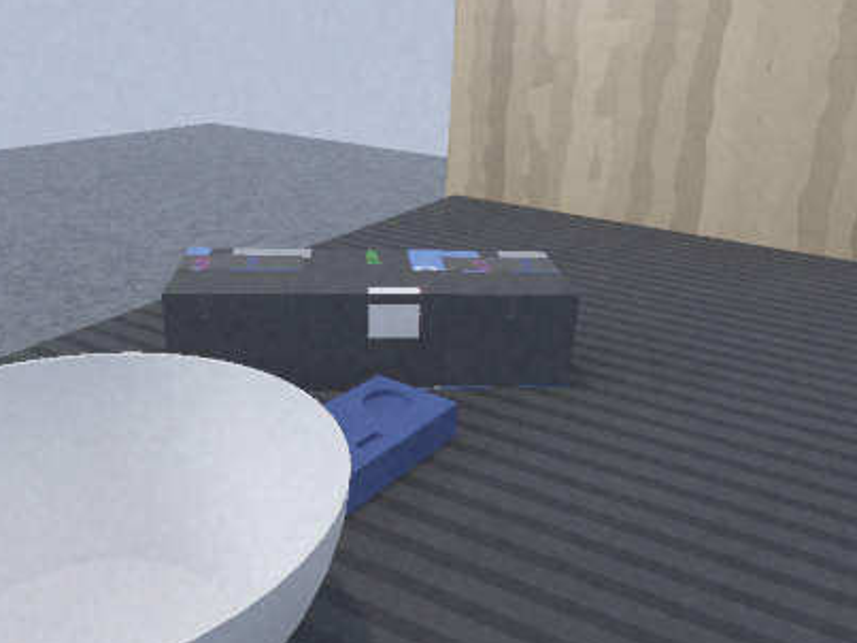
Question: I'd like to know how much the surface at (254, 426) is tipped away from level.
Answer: About 71°.

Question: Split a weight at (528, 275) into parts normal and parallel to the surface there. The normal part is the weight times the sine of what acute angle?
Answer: About 90°.

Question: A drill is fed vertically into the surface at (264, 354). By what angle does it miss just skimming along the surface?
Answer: About 0°.

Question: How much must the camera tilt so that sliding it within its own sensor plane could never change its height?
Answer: About 68°.

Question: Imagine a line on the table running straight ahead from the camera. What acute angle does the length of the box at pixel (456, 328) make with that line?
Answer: About 83°.

